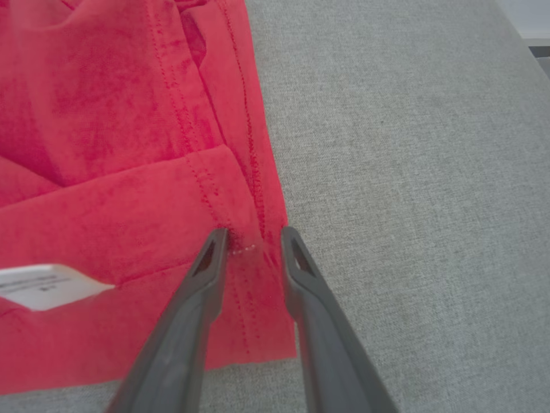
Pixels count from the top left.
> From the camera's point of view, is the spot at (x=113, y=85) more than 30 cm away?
No.
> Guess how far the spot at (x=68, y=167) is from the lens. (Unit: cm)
Somewhere near 13.2 cm.
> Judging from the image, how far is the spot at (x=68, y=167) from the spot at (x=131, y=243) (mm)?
About 52 mm, straight-line.
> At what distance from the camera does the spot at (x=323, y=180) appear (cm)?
14.6 cm or so.
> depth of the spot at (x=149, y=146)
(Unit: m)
The depth is 0.142 m.
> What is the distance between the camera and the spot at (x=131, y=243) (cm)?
Looks like 12.1 cm.
